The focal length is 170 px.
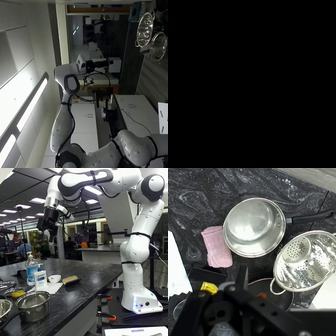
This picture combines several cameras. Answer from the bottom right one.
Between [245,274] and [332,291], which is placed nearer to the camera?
[245,274]

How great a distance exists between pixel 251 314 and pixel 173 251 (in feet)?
1.741

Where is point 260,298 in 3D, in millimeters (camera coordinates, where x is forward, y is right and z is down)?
(97, 5, 27)

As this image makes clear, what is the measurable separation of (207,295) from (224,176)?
1.457ft

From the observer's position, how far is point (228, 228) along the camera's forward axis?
53.2cm

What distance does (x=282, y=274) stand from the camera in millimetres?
605

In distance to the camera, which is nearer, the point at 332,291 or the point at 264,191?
the point at 264,191

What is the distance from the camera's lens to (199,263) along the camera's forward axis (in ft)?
1.975

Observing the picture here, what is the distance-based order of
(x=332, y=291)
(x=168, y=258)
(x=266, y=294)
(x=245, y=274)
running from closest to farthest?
(x=245, y=274) < (x=168, y=258) < (x=266, y=294) < (x=332, y=291)

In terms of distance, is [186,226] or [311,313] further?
[186,226]

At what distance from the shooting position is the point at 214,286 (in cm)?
64.1

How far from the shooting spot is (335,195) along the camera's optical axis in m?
0.591

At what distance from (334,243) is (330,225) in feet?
0.442

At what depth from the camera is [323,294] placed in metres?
0.959

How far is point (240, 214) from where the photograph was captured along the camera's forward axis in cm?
54.0

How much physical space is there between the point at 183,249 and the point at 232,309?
0.497m

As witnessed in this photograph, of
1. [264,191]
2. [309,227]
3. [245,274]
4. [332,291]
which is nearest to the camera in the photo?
[245,274]

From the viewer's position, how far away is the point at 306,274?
624mm

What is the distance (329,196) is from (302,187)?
11.4 cm

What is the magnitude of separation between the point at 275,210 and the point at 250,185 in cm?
10.5

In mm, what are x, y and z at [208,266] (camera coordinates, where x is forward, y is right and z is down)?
(613, -152, 51)

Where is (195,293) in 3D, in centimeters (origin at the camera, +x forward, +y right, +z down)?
(10.9, -3.5, 2.6)

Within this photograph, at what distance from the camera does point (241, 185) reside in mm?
502
